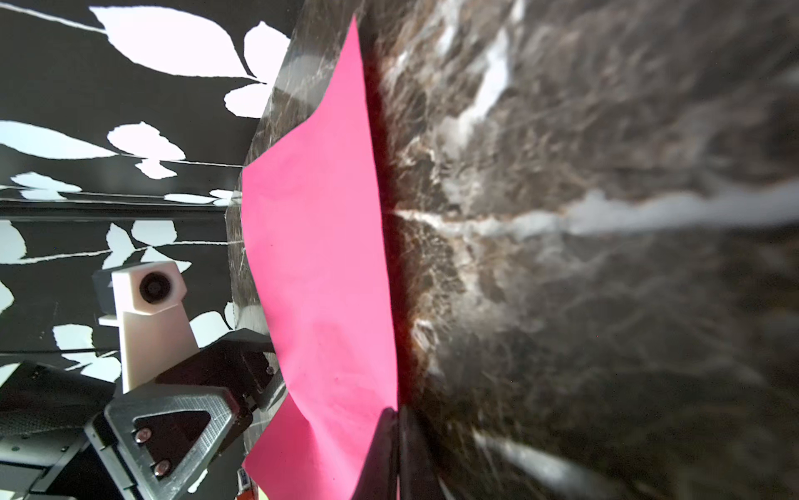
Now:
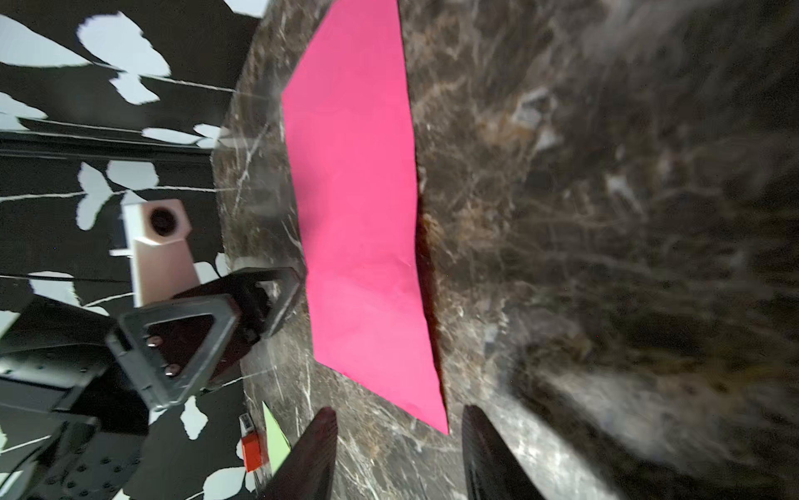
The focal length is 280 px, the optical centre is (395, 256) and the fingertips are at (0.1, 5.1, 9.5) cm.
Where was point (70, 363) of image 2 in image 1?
[48, 441]
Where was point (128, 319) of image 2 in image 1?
[113, 411]
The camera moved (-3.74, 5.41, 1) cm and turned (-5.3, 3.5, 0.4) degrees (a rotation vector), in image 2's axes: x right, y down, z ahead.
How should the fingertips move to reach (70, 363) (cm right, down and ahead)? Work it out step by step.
In image 1: (48, 441)
Lens distortion: small, but non-square pixels can throw off triangulation
Estimated depth: about 20.7 cm
Right of the camera: about -24.1 cm
Down from the camera: about 7.3 cm
Offset = (right, down, depth) - fingertips = (-24.1, 7.3, 20.7) - (0.1, 5.1, 9.5) = (-24.2, 2.2, 11.2) cm
Between the fingers? no
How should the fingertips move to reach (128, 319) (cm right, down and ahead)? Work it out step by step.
In image 1: (113, 411)
Lens distortion: small, but non-square pixels can throw off triangulation
Estimated depth: about 17.5 cm
Right of the camera: about -16.7 cm
Down from the camera: about 3.6 cm
Offset = (right, down, depth) - fingertips = (-16.7, 3.6, 17.5) - (0.1, 5.1, 9.5) = (-16.8, -1.5, 8.0) cm
Between the fingers? no
